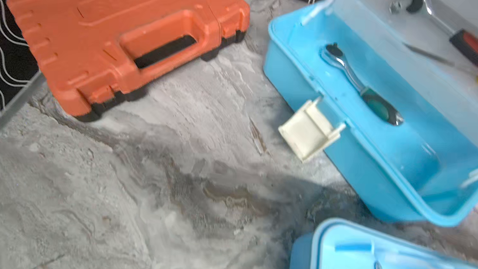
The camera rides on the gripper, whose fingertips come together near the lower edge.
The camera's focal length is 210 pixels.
fingertip distance (the light blue toolbox seen at (420,168)) (centimeters): 31.6
